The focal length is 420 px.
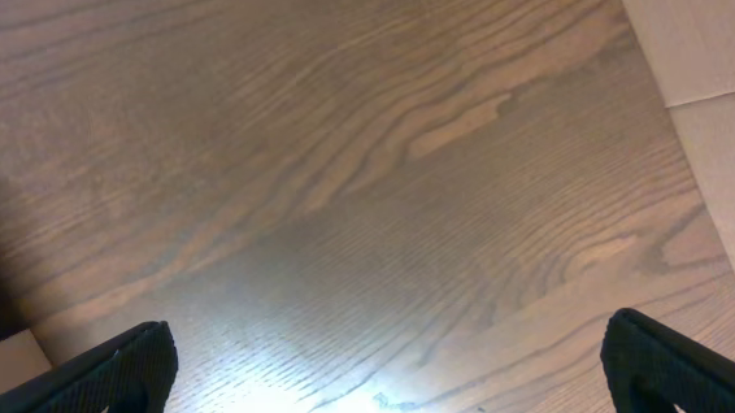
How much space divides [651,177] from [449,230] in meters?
0.23

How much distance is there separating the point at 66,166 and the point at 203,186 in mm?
109

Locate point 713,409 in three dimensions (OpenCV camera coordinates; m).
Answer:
(0.054, 0.032, 0.065)

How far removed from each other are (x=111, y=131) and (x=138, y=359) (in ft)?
1.09

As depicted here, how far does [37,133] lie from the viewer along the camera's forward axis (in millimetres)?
346

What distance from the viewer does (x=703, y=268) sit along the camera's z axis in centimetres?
44.3

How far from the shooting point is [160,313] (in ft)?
1.20

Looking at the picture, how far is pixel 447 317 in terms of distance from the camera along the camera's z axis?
15.89 inches

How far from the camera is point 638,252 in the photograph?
1.415 ft

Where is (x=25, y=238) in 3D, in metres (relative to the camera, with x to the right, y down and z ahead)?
(-0.281, 0.026, 0.349)

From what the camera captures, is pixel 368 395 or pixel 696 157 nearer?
pixel 368 395

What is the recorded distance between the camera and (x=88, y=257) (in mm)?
356

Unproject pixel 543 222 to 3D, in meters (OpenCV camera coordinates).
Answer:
(0.175, 0.016, 0.414)

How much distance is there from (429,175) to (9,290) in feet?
1.20

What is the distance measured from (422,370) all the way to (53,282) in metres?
0.33

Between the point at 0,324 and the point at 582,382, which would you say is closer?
the point at 0,324

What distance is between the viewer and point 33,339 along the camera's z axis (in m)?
0.35

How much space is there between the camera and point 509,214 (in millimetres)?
409

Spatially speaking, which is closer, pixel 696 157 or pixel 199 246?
pixel 199 246

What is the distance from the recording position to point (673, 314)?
1.444 ft

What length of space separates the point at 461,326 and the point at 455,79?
0.24 m
